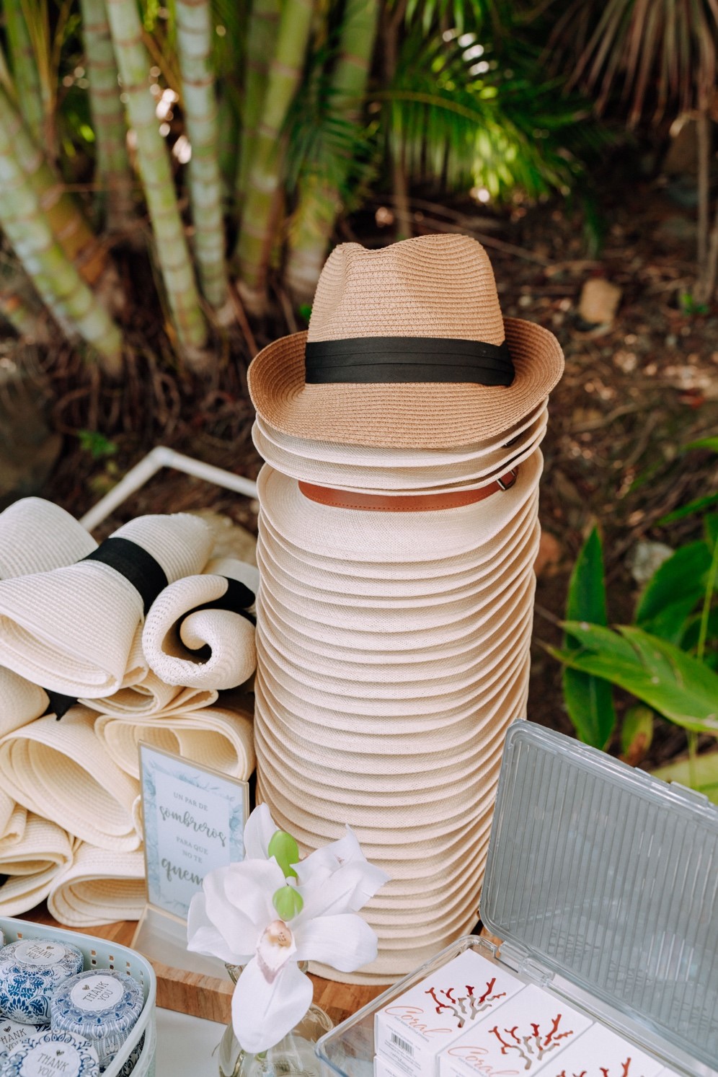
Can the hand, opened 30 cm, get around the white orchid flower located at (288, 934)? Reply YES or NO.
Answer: YES.
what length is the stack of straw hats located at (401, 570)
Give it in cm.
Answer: About 59.5 cm, I think.
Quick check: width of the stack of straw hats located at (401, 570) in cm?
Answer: That'd be about 21.7 cm.
